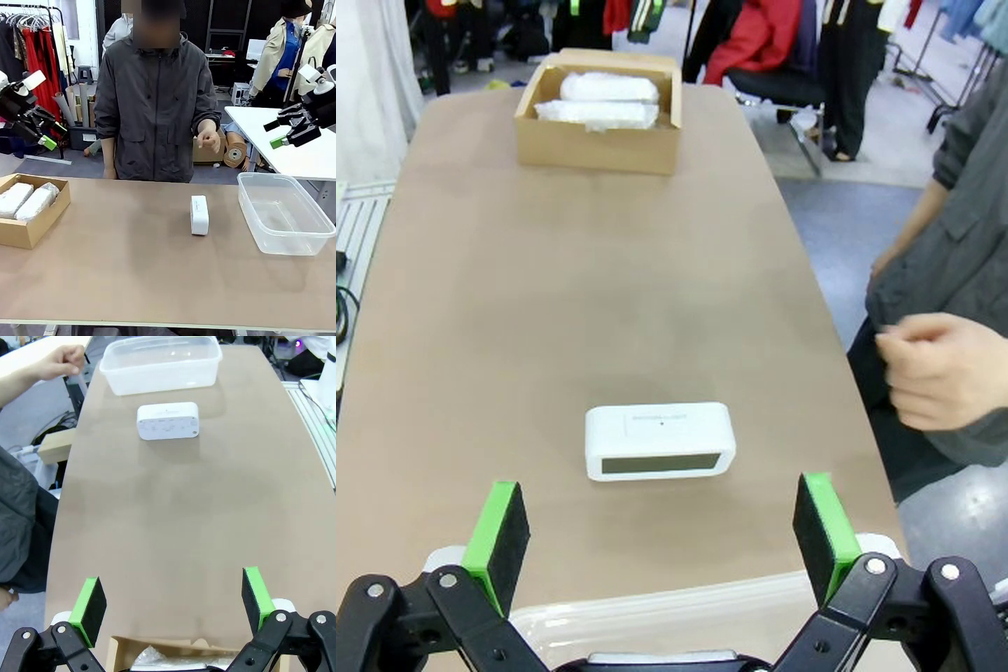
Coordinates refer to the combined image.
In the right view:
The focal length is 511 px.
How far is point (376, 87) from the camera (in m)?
1.539
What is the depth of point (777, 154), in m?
2.414
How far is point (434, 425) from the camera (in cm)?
50.1
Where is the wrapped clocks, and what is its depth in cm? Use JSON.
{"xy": [608, 97], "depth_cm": 74.1}
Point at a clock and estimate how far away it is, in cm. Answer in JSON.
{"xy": [661, 443], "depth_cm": 44.0}
